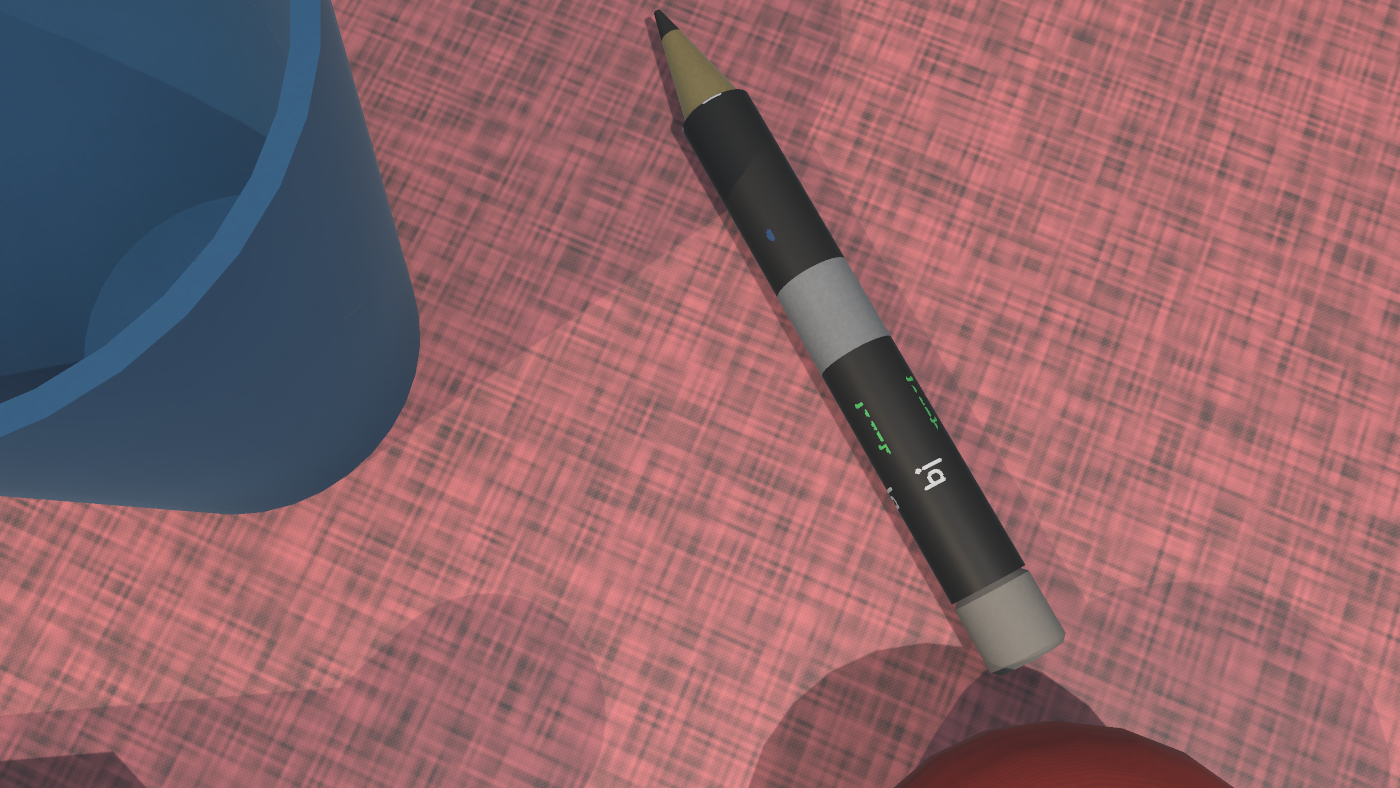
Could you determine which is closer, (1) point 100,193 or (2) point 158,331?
(2) point 158,331

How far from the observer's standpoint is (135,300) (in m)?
0.211

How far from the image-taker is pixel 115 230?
0.684 feet

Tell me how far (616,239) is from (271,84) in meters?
0.064

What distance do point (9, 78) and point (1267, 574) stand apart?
0.209 metres

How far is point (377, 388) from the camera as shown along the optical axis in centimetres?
18.6

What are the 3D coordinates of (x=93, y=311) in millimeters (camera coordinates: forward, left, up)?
(211, 105, 14)

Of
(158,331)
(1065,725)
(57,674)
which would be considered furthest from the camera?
(57,674)

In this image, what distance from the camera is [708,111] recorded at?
210 mm

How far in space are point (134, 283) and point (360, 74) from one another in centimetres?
5.6

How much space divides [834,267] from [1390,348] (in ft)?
0.325

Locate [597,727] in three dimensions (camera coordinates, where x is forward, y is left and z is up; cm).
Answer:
(19.6, 1.7, -5.4)

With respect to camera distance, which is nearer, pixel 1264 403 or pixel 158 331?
pixel 158 331

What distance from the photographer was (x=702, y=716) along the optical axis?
19.6 cm

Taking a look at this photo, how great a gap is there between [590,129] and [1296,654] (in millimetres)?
151

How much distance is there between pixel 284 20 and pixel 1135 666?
0.527 feet

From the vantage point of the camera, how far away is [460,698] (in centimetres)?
19.7

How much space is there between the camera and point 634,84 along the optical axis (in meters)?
0.226

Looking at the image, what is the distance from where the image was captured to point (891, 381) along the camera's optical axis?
0.646 feet

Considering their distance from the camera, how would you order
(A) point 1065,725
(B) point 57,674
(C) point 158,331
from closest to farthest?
(C) point 158,331 < (A) point 1065,725 < (B) point 57,674

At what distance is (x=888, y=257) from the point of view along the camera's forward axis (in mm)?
217

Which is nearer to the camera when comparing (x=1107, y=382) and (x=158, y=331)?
(x=158, y=331)

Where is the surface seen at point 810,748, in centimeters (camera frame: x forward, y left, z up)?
(19.5, -1.8, -5.7)
